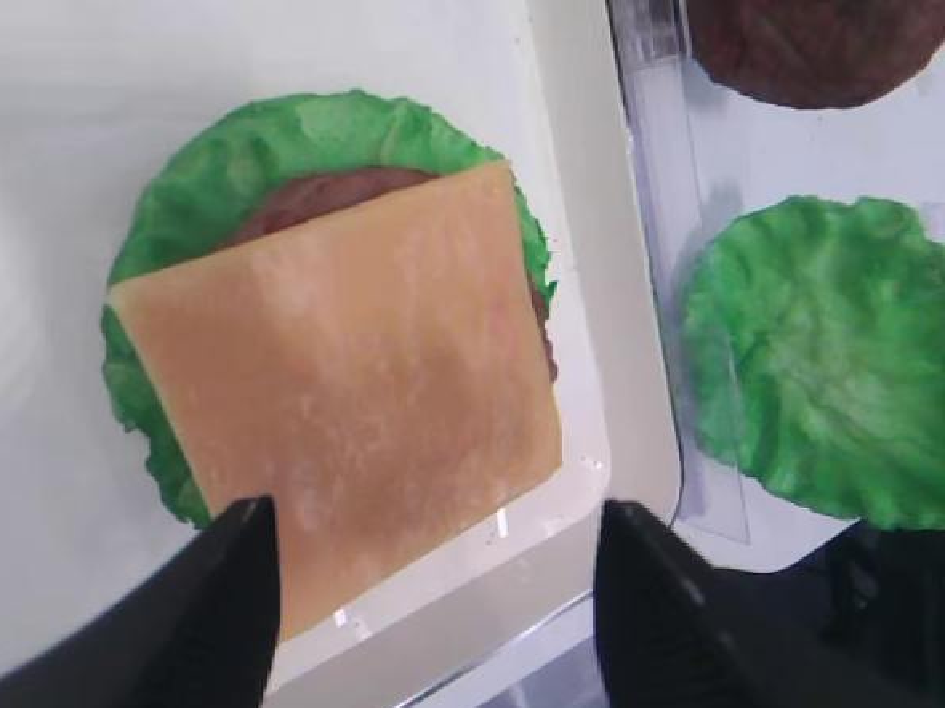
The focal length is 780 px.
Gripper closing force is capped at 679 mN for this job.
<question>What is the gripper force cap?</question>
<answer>679 mN</answer>
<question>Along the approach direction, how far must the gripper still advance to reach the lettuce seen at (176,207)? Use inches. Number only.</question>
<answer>2.8</answer>
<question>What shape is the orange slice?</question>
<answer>Square with flat sides</answer>
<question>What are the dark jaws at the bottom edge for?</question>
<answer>Gripping and moving objects</answer>
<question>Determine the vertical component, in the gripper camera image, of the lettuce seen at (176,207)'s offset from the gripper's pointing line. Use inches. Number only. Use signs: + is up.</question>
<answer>1.4</answer>
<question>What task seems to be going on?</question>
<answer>The gripper seems to be stacking toy burger ingredients.</answer>
